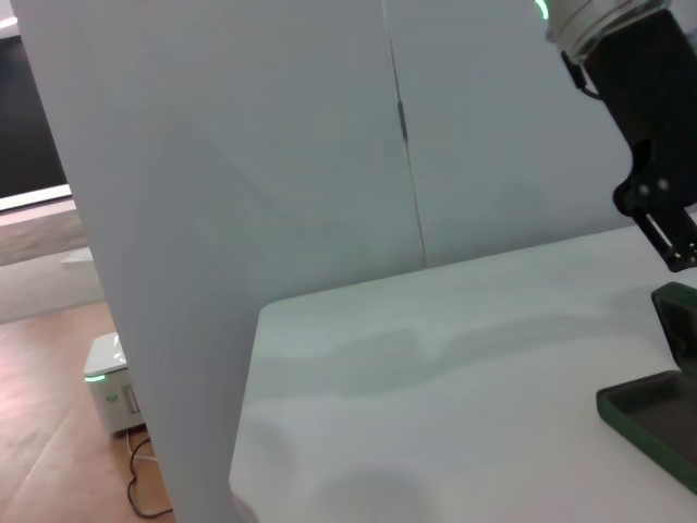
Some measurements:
Input: Find the depth of the case at x=653, y=409. Measure in inches.
Output: 17.3 inches
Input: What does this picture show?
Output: A robot arm reaches over a white table with an open green case on it, in front of grey partition panels.
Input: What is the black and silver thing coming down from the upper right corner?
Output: It is part of a robot arm.
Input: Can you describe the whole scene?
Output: A white table stands against pale grey panels, with an open dark-lined green case at its right edge and a black and silver robot arm above it. To the left, past the panels, a white box-shaped device with a green light sits on a reddish-brown floor near some cables. A dark screen-like panel is partly visible in the upper left.
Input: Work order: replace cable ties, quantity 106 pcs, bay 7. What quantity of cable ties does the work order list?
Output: The work order lists 106 pcs.
